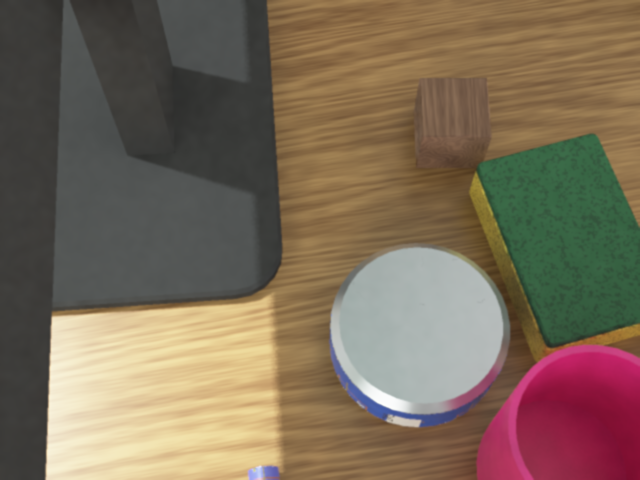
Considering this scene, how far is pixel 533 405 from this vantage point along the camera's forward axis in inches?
18.80

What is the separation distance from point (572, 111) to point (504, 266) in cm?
11.0

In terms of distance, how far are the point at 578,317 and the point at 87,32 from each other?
0.26 meters

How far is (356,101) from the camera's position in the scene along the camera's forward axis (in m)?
0.55

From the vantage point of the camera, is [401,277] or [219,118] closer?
[401,277]

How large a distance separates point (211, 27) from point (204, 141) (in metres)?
0.07

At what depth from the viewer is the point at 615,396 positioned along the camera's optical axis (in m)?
0.44

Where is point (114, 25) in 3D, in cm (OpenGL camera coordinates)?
(-8.8, 9.2, -41.9)

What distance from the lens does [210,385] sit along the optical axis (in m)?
0.48

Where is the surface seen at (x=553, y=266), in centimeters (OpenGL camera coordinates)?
(11.3, -1.3, -47.6)

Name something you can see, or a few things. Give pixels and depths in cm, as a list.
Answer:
- cube [451, 122]: 50.4 cm

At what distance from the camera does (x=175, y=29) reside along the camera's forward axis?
557mm

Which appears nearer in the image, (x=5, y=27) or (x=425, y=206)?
(x=5, y=27)

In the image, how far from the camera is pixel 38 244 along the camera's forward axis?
13.08 inches

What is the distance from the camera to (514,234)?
483 millimetres

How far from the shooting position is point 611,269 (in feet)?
1.56

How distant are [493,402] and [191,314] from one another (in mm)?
157

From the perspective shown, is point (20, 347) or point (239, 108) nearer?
point (20, 347)
